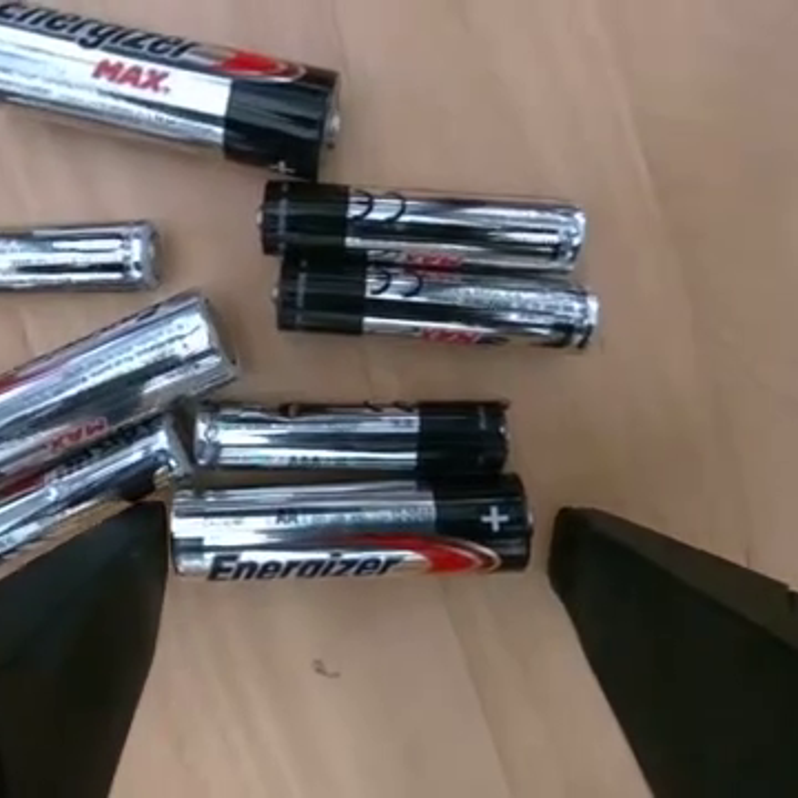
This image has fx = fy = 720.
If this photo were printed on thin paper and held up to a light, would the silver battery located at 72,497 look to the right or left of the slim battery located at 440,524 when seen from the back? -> right
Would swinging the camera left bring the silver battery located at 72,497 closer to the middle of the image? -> yes
